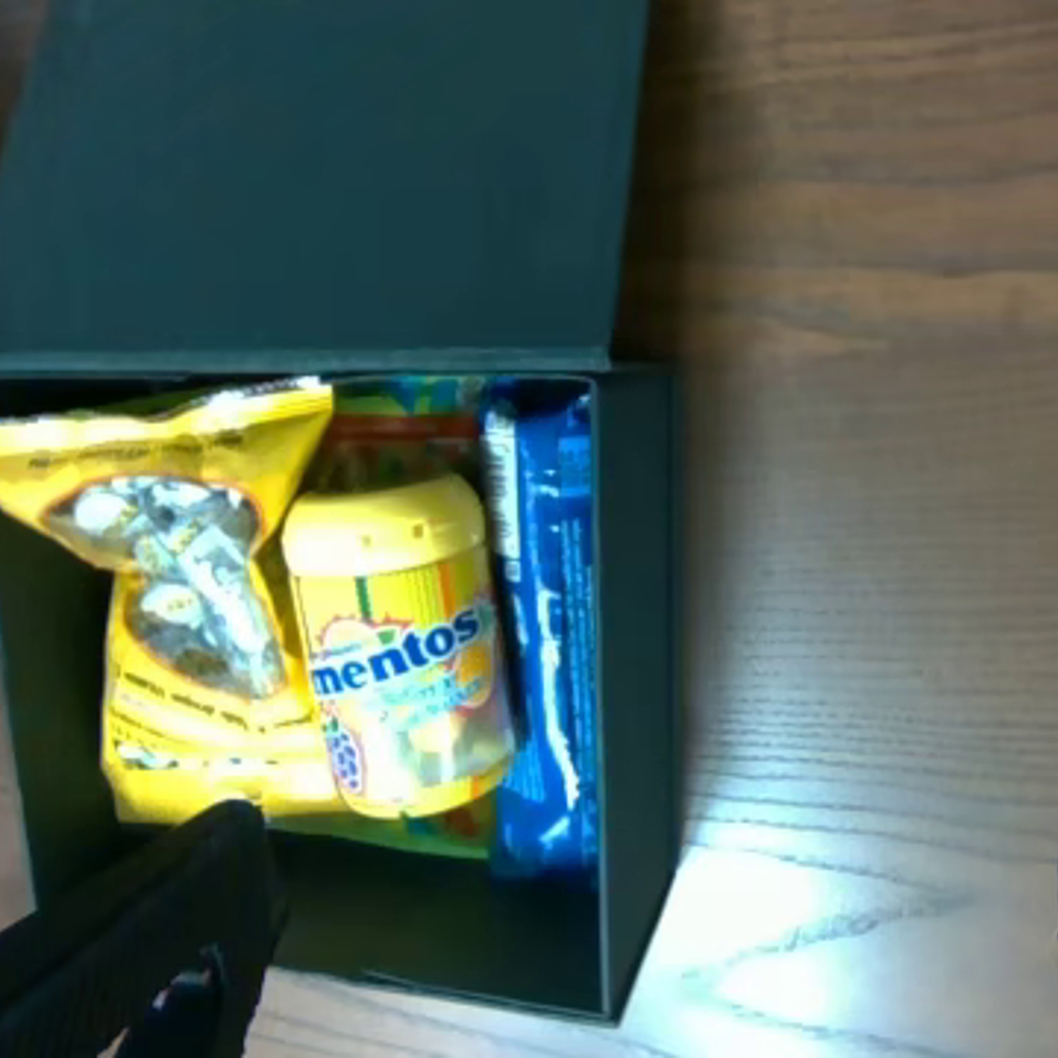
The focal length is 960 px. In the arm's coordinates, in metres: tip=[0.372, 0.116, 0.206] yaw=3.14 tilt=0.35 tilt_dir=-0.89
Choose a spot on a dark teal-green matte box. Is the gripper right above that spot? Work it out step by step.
Dark teal-green matte box: at (312, 189)
Where the gripper would land: (809, 527)
Offset right in the image ≈ -0.132 m
Offset up in the image ≈ 0.099 m
Image right, in the arm's axes = (cos(yaw), sin(yaw)) = (cos(3.14), sin(3.14)) = (-1.000, 0.002)
Image up, in the arm's axes = (-sin(yaw), cos(yaw)) = (-0.002, -1.000)
Move = offset right × image right + offset up × image up = -0.132 × (-1.000, 0.002) + 0.099 × (-0.002, -1.000) = (0.132, -0.099) m
New position = tip + move = (0.372, 0.116) + (0.132, -0.099) = (0.504, 0.017) m
Distance to move = √(0.132² + (-0.099)²) = 0.165 m
Lined up (within 0.02 m)? 0.165 ≥ 0.02, so no
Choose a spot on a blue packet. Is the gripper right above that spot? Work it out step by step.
Blue packet: at (533, 442)
Where the gripper would land: (809, 527)
Offset right in the image ≈ -0.075 m
Offset up in the image ≈ 0.030 m
Image right, in the arm's axes = (cos(yaw), sin(yaw)) = (cos(3.14), sin(3.14)) = (-1.000, 0.002)
Image up, in the arm's axes = (-sin(yaw), cos(yaw)) = (-0.002, -1.000)
Move = offset right × image right + offset up × image up = -0.075 × (-1.000, 0.002) + 0.030 × (-0.002, -1.000) = (0.075, -0.030) m
New position = tip + move = (0.372, 0.116) + (0.075, -0.030) = (0.447, 0.086) m
Distance to move = √(0.075² + (-0.030)²) = 0.081 m
Lined up (within 0.02 m)? 0.081 ≥ 0.02, so no
